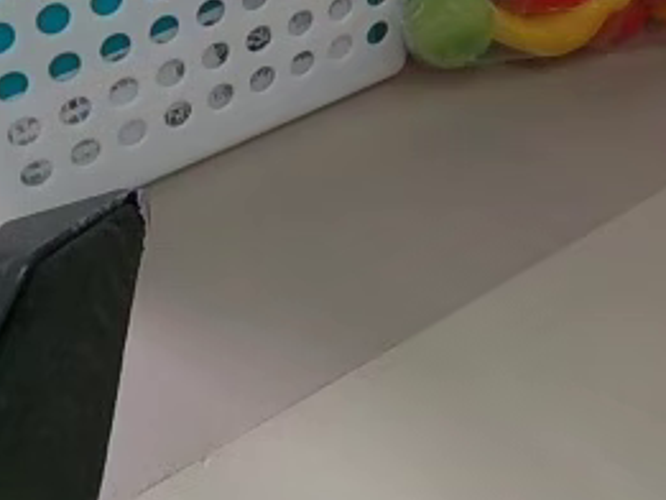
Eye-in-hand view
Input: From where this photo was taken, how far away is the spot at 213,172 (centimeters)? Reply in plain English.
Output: Its depth is about 30.5 cm.
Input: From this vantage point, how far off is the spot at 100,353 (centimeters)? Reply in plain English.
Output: The depth is 9.0 cm.
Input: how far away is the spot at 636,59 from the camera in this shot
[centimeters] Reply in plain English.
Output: Around 32.8 cm.
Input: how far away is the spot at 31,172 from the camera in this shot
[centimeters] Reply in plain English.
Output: I'd estimate 27.3 cm.
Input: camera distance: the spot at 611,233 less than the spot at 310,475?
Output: no
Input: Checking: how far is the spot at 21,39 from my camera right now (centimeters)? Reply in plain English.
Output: The camera is 24.2 cm from the spot at 21,39.
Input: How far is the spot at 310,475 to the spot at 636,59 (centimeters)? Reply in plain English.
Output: It's about 18.5 cm.
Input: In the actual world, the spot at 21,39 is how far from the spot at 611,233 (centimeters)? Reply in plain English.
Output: The distance is about 16.1 cm.
